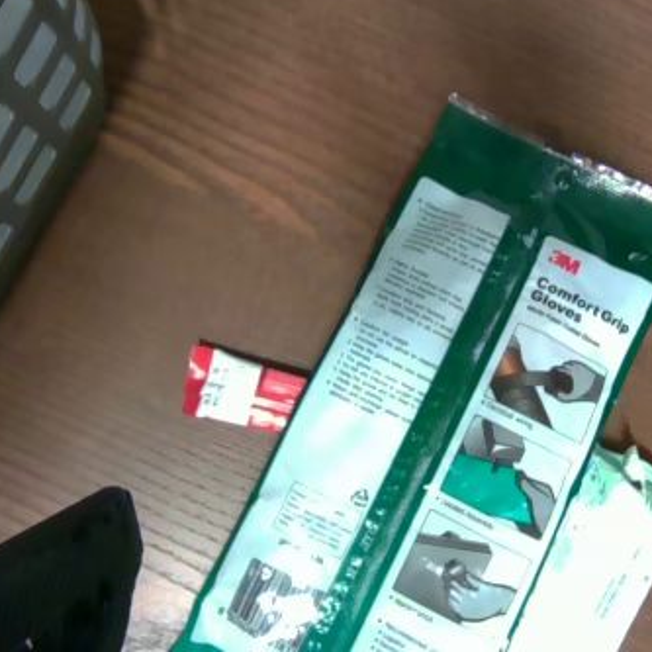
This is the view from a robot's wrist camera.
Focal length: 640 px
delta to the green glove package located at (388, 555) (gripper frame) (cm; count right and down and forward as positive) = [-1.4, 15.4, 13.4]
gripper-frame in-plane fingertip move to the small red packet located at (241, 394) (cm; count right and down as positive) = [-8.6, 10.1]
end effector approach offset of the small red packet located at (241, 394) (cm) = 18.2
